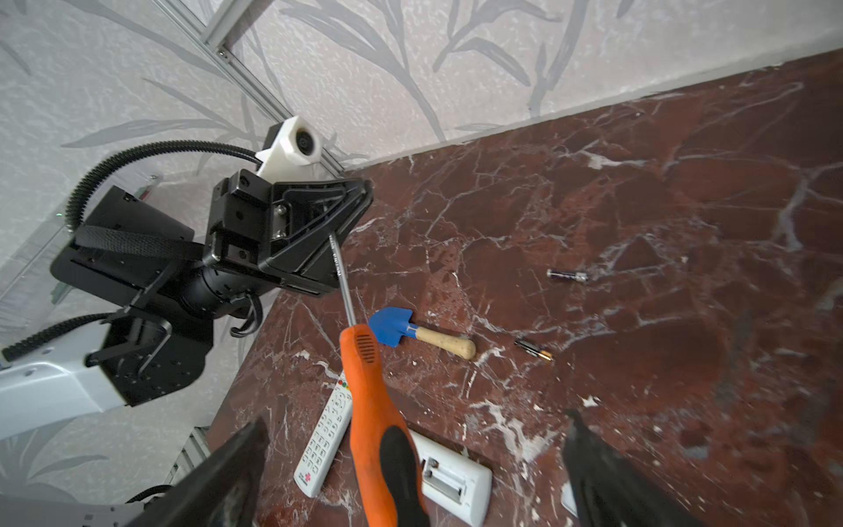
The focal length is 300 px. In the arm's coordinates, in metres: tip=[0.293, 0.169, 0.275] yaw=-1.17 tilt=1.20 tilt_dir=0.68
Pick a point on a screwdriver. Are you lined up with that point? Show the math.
Screwdriver: at (361, 365)
Going straight down, the gripper lands at: (575, 478)
Gap right in the picture: about -0.042 m
Gap up in the picture: about 0.035 m
Picture right, in the arm's axes = (cos(yaw), sin(yaw)) = (cos(-1.17), sin(-1.17)) = (0.390, -0.921)
Picture up, in the arm's axes = (-sin(yaw), cos(yaw)) = (0.921, 0.390)
Move = gap right * picture right + gap up * picture up = -0.042 * (0.390, -0.921) + 0.035 * (0.921, 0.390) = (0.016, 0.052) m
Target = tip + move = (0.293, 0.169) + (0.016, 0.052) = (0.309, 0.221) m
Distance to move = sqrt(0.016^2 + 0.052^2) = 0.054 m
Lined up (within 0.02 m)? 0.054 >= 0.02, so no
